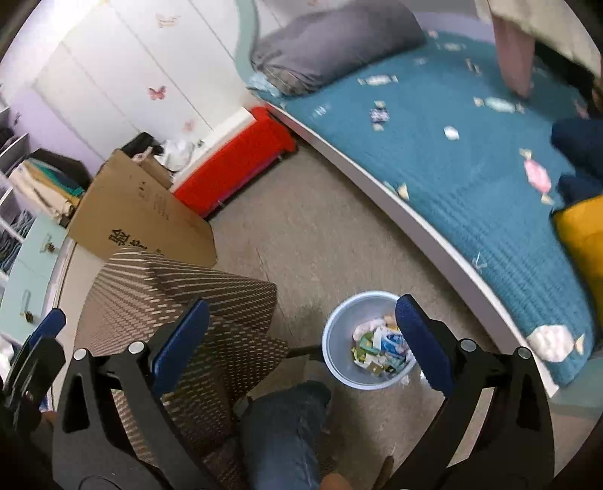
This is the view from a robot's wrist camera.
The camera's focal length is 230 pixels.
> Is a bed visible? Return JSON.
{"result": true}
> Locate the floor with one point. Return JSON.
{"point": [320, 226]}
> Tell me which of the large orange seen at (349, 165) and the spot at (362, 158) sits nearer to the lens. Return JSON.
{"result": null}
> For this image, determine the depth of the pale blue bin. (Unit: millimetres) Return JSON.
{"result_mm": 585}
